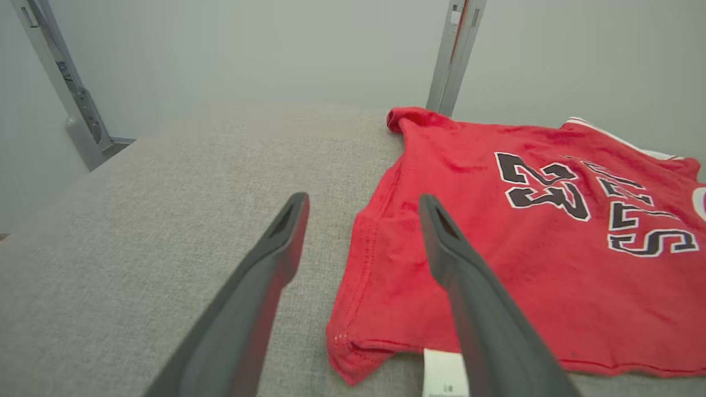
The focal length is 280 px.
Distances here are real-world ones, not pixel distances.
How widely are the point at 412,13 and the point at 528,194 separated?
0.525m

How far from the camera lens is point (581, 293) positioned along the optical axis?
0.191m

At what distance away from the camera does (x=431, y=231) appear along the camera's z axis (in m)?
0.090

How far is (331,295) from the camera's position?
0.184m

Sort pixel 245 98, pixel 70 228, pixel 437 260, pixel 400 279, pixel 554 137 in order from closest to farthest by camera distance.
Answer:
1. pixel 437 260
2. pixel 400 279
3. pixel 70 228
4. pixel 554 137
5. pixel 245 98

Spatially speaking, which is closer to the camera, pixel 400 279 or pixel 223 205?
pixel 400 279

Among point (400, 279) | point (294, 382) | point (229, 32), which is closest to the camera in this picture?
point (294, 382)

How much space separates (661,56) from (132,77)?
1.337 meters

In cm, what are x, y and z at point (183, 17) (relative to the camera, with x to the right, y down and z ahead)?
(-41.3, -43.9, 63.9)

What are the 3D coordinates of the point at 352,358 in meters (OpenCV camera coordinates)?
(0.000, 0.086, 0.151)

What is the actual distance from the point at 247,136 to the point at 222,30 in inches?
19.68

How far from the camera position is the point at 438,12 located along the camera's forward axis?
22.96 inches

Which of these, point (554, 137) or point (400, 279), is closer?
point (400, 279)

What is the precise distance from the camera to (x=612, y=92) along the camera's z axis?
63.8cm

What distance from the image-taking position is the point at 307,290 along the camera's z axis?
0.186 metres

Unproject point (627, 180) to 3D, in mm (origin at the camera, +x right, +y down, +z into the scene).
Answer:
(286, -18, 275)

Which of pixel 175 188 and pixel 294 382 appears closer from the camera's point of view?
pixel 294 382

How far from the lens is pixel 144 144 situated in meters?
0.327

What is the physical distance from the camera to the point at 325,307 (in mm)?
179

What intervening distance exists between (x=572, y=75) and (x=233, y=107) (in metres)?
0.750

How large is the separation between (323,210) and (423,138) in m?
0.157

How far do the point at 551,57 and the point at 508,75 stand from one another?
9.6 cm

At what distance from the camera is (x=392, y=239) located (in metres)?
0.203
